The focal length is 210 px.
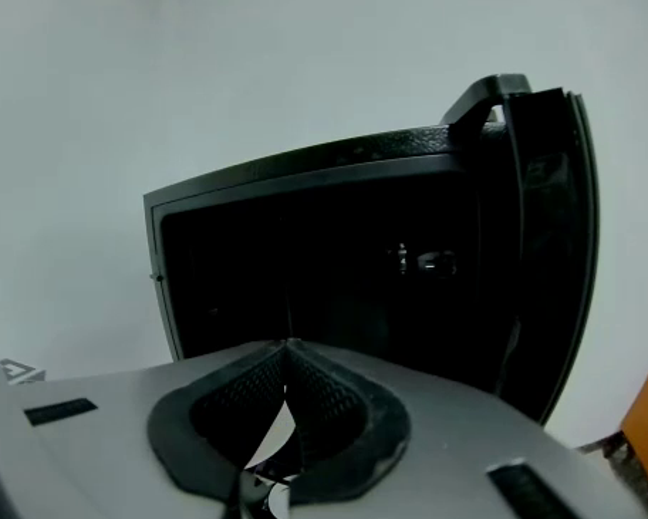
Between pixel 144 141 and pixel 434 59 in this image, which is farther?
pixel 144 141

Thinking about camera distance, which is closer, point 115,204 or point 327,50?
point 327,50

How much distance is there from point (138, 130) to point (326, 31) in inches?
28.73

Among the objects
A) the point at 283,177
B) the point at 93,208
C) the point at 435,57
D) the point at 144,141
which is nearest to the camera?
the point at 283,177

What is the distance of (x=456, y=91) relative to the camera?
35.4 cm

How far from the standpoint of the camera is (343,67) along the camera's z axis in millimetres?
399

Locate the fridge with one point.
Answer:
[314, 252]

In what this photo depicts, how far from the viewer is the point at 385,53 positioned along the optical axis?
14.35 inches

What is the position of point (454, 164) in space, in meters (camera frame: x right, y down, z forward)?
(0.089, -0.060, 0.127)

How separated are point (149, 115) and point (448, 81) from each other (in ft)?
3.231

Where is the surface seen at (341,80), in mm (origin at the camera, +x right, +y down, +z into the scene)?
(59, -420, 410)

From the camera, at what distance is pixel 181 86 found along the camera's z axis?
20.20 inches

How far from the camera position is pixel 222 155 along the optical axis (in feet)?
1.769

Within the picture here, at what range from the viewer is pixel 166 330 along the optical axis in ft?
0.801

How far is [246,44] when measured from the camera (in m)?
0.430

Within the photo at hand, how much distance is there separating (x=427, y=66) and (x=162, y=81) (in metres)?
0.933

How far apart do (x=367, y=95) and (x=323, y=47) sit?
188mm

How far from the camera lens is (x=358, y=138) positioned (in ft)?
0.448
